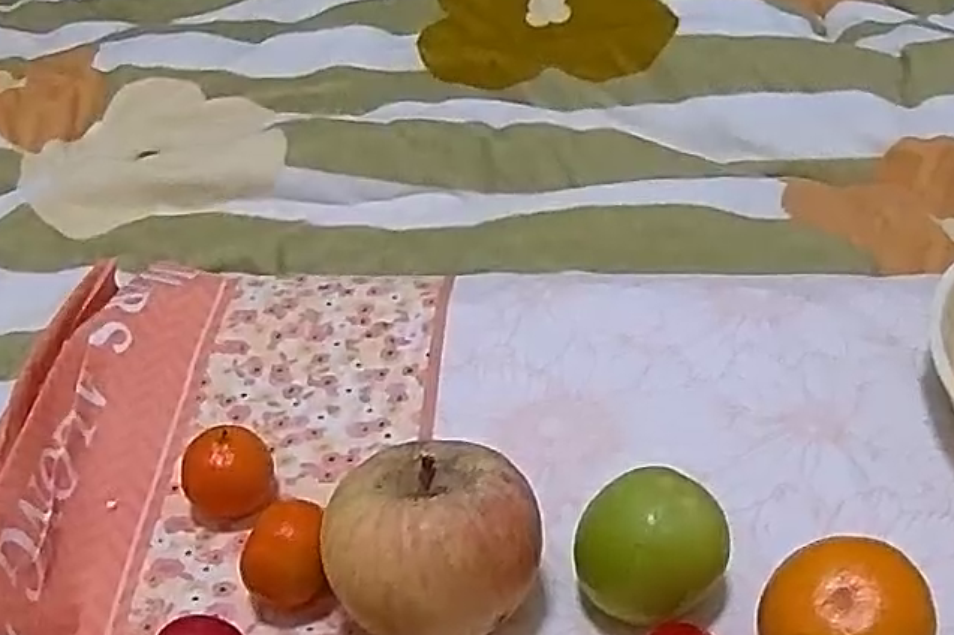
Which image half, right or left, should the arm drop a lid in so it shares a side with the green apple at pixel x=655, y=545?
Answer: right
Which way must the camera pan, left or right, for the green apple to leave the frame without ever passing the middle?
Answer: left
